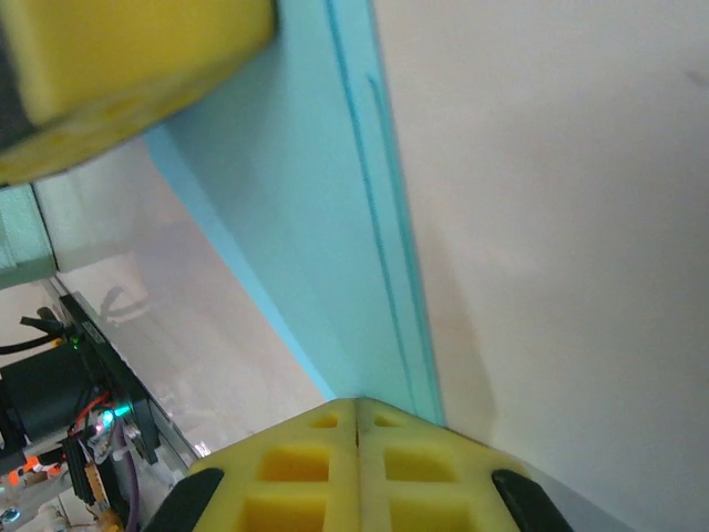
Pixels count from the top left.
[request] How far is pixel (339, 137) from where the picture was taken? Use a full sentence.
[reply] From the look of it, pixel (339, 137) is 7.3 centimetres from the camera.
[request] Compute the depth of pixel (522, 420) in camera coordinates. Use a full sentence.
[reply] The range from the camera to pixel (522, 420) is 6.4 centimetres.
[request] How far back from the lens is pixel (404, 145)? Use a full sentence.
[reply] The depth of pixel (404, 145) is 6.4 centimetres.
[request] I need to know if pixel (258, 176) is closer than 20 centimetres to the camera. (Y/N)
[reply] Y
[request] Check whether the distance from the camera to pixel (129, 372) exceeds 40 centimetres. (Y/N)
[reply] N
